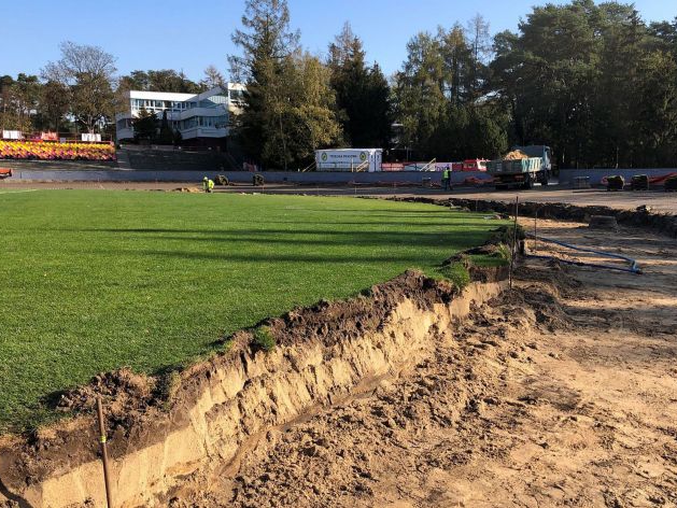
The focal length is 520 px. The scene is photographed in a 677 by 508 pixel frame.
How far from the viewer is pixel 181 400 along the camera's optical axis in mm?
3433

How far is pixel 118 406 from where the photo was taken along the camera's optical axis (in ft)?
10.5

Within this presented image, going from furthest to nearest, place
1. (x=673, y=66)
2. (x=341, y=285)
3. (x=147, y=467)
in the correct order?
(x=673, y=66) → (x=341, y=285) → (x=147, y=467)

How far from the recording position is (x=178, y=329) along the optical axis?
4474 mm

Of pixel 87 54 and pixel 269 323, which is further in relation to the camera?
pixel 87 54

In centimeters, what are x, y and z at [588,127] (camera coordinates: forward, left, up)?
(4823, -2386, 1208)

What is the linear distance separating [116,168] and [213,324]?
58495mm

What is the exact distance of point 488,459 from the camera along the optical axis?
3.67 meters

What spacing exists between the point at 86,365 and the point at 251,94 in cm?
5545

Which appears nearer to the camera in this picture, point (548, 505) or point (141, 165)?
point (548, 505)

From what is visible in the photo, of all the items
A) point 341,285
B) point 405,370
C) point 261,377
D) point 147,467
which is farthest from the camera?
point 341,285

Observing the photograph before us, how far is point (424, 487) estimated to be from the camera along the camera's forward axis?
3.34 meters

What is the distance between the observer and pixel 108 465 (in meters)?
2.88

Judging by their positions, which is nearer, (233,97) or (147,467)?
(147,467)

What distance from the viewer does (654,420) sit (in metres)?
4.16

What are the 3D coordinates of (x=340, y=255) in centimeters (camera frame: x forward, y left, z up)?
(828, -4, -3)

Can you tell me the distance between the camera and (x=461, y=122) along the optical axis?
52564mm

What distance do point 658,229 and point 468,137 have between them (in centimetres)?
3756

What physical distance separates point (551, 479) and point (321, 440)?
1.63m

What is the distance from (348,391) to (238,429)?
1208 millimetres

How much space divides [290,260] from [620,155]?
50.0 meters

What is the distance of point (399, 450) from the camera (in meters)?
3.76

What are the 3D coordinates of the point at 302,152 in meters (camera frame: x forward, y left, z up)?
(55.18, 3.76, 10.85)
